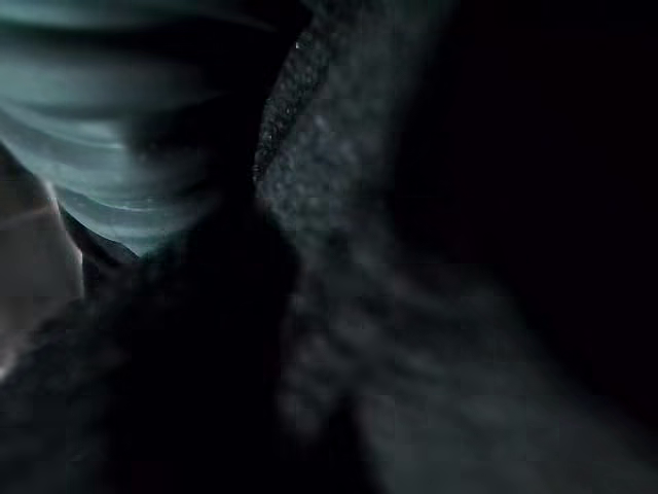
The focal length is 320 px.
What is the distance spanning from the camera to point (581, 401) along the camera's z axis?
0.040 m

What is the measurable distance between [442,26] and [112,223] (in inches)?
2.97

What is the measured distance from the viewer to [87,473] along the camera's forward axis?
0.026 meters

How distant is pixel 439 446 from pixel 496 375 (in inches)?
0.50

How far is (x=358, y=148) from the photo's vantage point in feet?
0.209

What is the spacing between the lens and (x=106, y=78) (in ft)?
0.219

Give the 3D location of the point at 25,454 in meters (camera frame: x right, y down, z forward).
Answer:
(-0.024, 0.016, 0.026)

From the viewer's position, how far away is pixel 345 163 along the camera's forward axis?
0.065 metres

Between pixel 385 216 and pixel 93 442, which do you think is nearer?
pixel 93 442

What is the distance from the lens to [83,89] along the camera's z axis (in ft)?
0.205

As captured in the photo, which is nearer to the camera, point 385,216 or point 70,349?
point 70,349

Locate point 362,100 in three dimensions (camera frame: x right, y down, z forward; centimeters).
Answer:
(1.0, -3.2, 6.5)

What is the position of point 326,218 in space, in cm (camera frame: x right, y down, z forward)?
(0.3, -0.9, 6.5)

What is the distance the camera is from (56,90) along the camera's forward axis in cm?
6.4

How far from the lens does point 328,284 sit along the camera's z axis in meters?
0.061

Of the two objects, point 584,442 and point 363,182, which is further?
point 363,182

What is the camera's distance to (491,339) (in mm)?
49

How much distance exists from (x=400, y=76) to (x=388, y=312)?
0.043 metres

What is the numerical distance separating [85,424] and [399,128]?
62 mm
